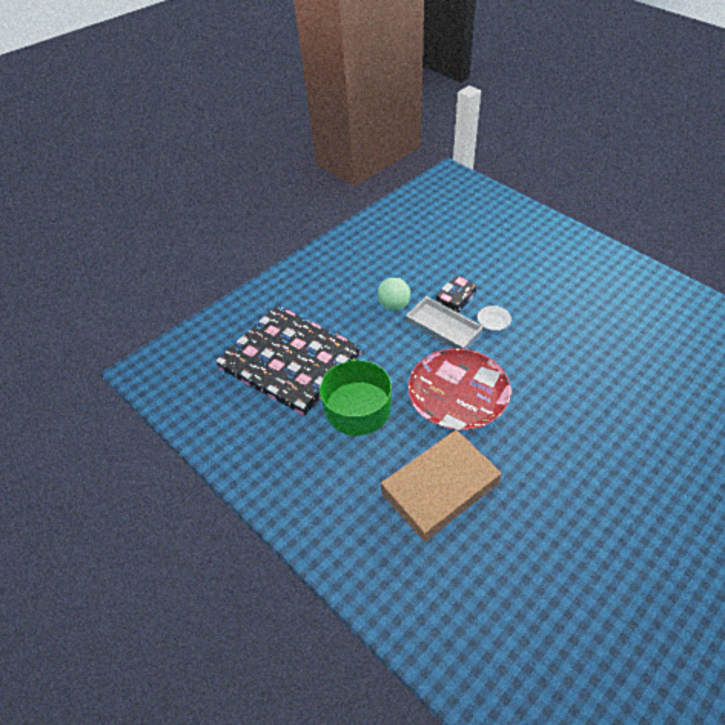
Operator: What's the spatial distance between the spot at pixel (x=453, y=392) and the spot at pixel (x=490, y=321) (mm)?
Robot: 202
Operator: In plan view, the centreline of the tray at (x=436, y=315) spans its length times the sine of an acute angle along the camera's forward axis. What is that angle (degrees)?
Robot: 41
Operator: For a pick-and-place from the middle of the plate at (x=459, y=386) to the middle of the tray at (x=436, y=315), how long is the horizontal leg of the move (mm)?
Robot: 172
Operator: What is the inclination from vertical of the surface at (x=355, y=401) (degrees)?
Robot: 90
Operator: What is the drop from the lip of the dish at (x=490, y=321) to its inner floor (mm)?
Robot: 12
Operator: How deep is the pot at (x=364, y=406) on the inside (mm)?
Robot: 61
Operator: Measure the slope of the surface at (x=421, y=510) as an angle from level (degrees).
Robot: 0
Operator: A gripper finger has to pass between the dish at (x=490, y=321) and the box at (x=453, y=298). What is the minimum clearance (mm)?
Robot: 39
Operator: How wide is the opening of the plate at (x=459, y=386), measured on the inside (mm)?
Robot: 181
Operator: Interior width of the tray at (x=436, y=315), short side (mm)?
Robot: 65
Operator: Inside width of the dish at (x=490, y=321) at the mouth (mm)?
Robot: 62
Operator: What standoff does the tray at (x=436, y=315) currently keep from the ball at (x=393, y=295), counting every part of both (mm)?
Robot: 17
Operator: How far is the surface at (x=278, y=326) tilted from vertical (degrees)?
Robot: 90
